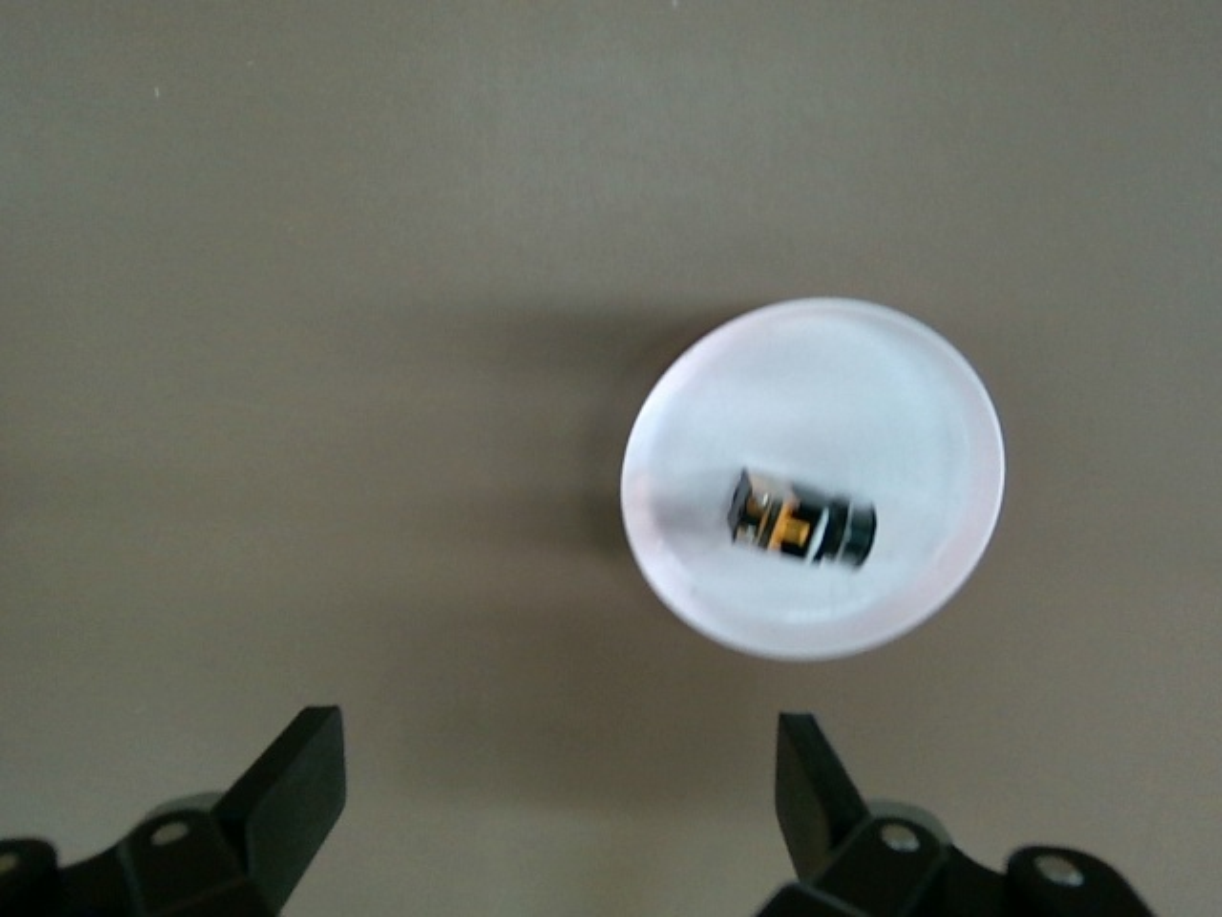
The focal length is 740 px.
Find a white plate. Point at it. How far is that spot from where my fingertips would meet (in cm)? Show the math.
Where the fingertips would meet: pixel (567, 730), depth ≈ 16.4 cm
White plate: pixel (837, 396), depth ≈ 35.9 cm
Forward = object depth − fingertip depth = 35.9 − 16.4 = 19.5 cm
Right of the fingertips ≈ 11.9 cm
Down from the fingertips ≈ -9.1 cm
Straight-line distance = √(forward² + right² + down²) = √(19.5² + 11.9² + (-9.1)²) = 24.6 cm
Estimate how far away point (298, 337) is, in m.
0.373
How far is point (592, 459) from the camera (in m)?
0.383
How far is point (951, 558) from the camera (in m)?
0.371
